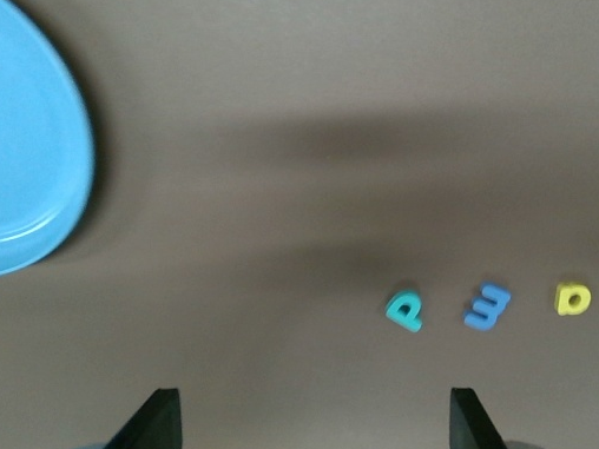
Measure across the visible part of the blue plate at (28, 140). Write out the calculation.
Actual size ≈ 15.4 cm
Edge pixels: (28, 19), (28, 264)
Size in pixels = 264 - 19 = 245 px
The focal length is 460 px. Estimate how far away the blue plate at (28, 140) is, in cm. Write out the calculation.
Distance from the camera = focal length * actual size / size in pixels = 460 * 15.4 / 245 = 28.9 cm
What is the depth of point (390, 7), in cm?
27.9
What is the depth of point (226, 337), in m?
0.355
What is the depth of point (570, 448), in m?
0.411
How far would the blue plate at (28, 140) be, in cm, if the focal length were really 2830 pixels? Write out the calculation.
Distance from the camera = focal length * actual size / size in pixels = 2830 * 15.4 / 245 = 177.9 cm
